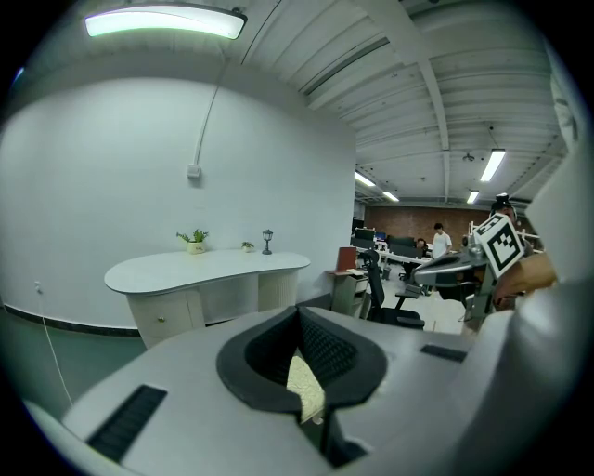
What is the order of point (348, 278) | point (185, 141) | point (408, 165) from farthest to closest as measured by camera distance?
1. point (408, 165)
2. point (348, 278)
3. point (185, 141)

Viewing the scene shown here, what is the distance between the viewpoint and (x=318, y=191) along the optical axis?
1.63 meters

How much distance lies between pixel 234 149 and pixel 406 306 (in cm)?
374.8

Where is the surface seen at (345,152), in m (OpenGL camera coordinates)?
(0.714, 1.272, -1.851)

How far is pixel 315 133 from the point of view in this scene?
147.7cm

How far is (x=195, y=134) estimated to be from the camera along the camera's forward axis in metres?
0.81

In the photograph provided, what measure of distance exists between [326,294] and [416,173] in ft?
11.20

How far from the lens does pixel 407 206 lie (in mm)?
4612

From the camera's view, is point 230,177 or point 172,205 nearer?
point 172,205

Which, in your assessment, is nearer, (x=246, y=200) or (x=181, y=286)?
(x=181, y=286)

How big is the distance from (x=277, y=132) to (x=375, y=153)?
2.36 meters

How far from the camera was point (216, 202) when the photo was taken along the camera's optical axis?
1.01 m

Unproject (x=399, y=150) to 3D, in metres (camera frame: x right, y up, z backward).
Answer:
(1.879, 1.627, -2.008)

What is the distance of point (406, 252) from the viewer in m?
3.03

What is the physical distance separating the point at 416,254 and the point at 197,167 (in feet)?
14.11

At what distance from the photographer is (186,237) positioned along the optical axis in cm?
87.1

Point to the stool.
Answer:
(305,390)

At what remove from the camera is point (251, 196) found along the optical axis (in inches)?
46.52
